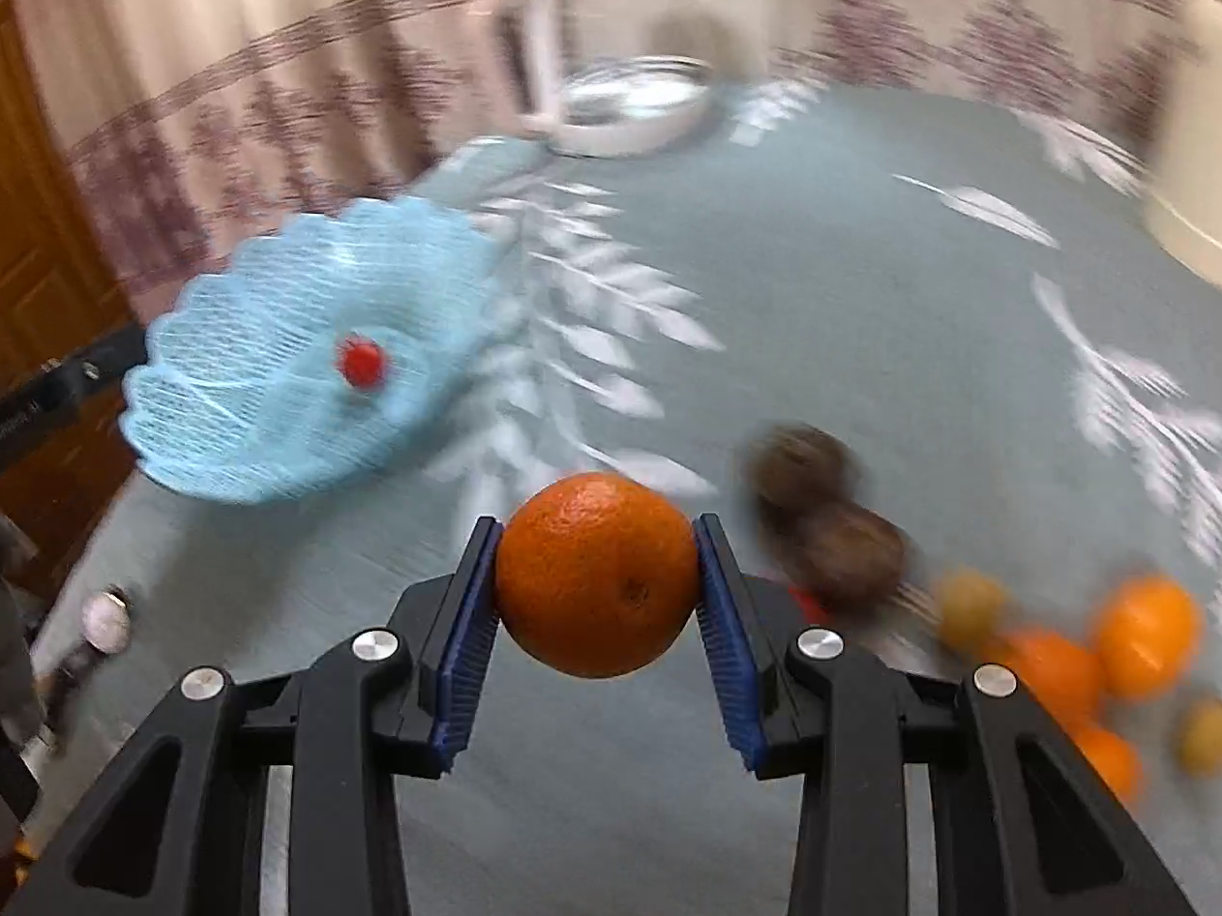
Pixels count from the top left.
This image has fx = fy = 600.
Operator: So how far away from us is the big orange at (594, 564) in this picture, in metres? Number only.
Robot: 0.097
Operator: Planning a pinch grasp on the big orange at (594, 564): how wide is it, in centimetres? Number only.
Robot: 3.7
